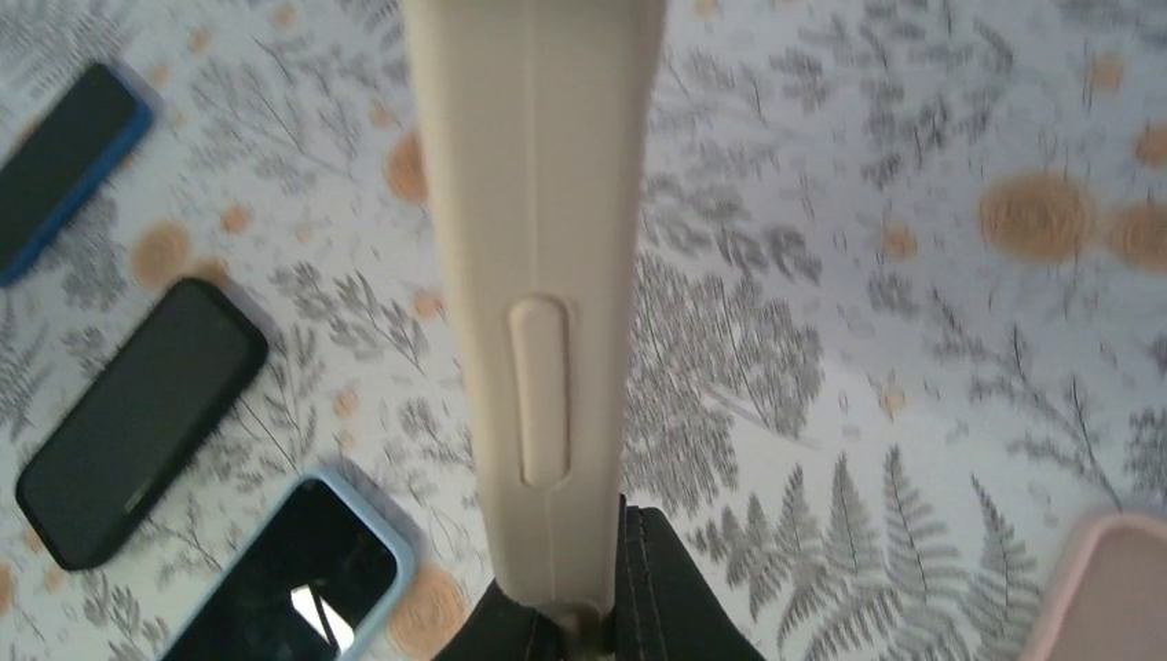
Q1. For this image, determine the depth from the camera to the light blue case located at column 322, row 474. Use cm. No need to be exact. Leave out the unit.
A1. 27

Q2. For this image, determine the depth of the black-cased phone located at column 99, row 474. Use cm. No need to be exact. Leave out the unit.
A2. 30

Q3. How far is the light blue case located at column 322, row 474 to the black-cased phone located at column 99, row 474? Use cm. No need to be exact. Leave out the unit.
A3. 13

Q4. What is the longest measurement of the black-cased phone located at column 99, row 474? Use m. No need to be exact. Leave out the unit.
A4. 0.15

